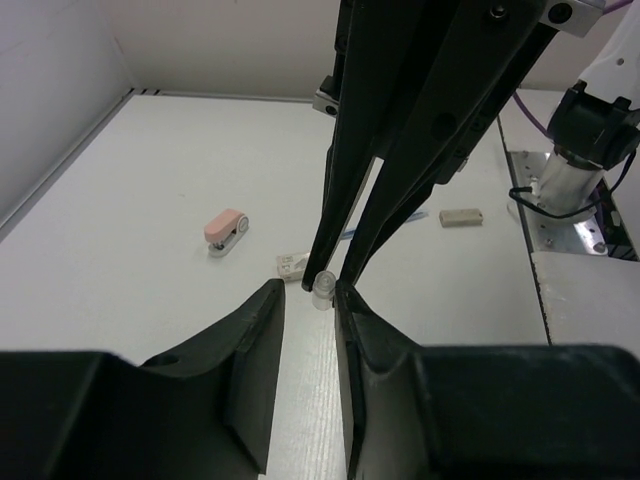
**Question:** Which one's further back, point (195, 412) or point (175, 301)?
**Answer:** point (175, 301)

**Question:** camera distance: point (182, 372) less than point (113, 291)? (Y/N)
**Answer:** Y

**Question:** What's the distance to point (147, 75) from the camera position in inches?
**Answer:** 33.4 inches

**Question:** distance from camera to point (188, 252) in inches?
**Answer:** 19.8 inches

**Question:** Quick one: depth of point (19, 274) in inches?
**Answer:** 19.1 inches

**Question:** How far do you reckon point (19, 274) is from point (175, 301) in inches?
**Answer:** 8.4 inches

